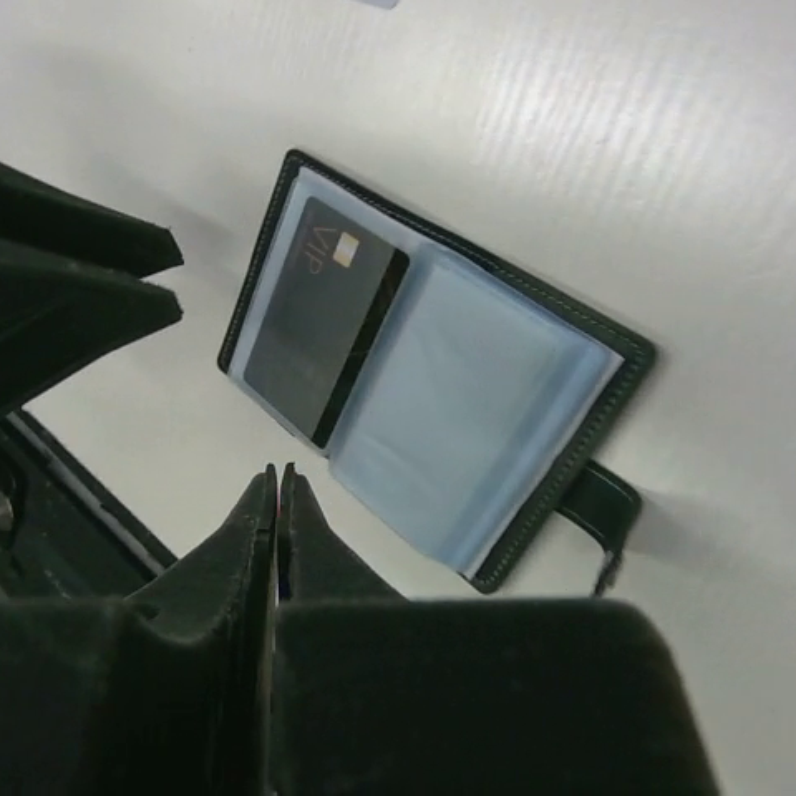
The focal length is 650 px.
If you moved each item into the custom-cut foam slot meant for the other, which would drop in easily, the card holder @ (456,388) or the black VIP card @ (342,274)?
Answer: the black VIP card
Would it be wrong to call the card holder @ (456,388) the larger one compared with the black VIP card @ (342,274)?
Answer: no
